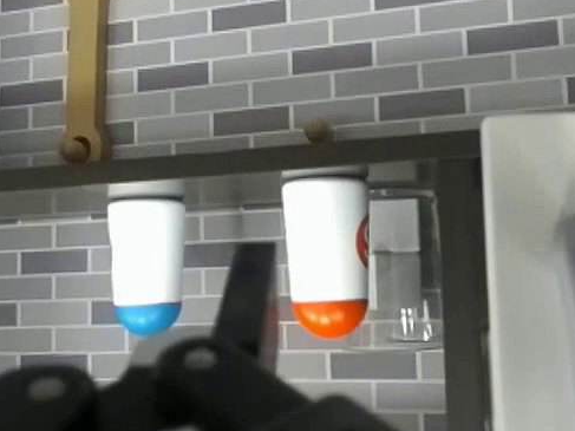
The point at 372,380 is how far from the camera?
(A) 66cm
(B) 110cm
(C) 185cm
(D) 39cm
(D) 39cm
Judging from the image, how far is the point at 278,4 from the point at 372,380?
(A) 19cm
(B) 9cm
(A) 19cm
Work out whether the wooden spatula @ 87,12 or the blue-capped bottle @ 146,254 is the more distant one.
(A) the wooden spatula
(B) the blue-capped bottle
(A) the wooden spatula
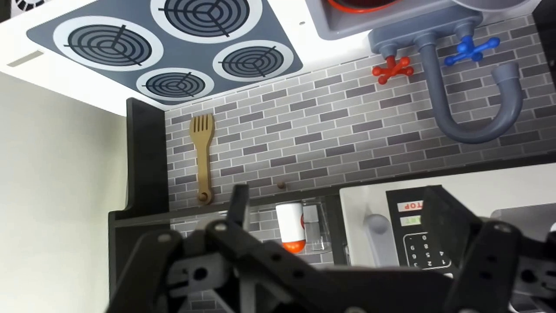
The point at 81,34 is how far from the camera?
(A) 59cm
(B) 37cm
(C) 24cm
(B) 37cm
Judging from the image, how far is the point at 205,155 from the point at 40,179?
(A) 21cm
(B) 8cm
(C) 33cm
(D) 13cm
(C) 33cm
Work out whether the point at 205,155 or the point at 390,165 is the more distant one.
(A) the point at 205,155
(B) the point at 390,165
(A) the point at 205,155
